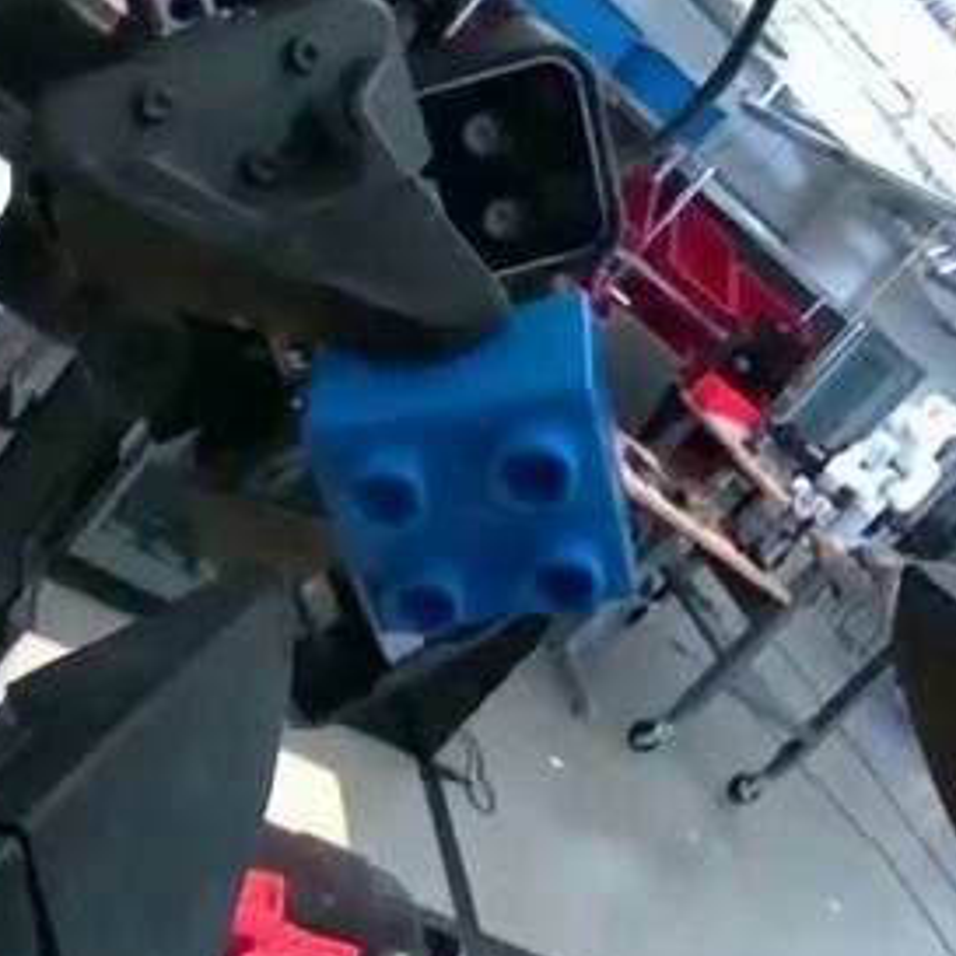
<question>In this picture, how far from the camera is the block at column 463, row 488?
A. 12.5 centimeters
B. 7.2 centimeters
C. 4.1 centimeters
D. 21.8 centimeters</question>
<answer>A</answer>
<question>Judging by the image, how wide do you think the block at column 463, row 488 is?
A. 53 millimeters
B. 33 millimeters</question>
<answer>B</answer>
